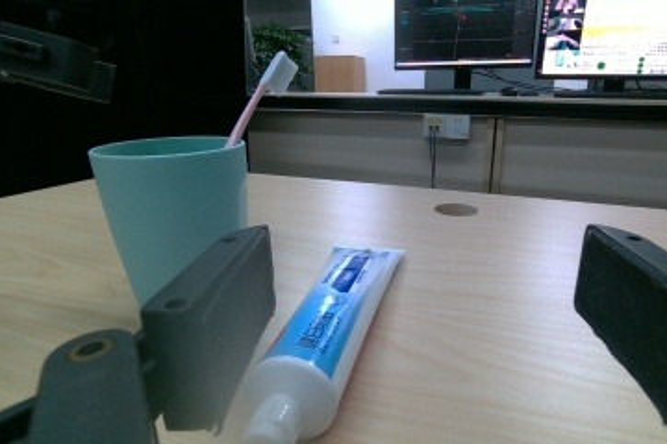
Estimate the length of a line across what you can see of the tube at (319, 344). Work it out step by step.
Actual size ≈ 3.4 cm
Endpoints: (283, 329), (354, 359)
Size in pixels = √((354 − 283)² + (359 − 329)²) = 77 px
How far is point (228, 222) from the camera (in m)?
0.245
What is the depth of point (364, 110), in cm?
145.9
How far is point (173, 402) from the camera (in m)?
0.065
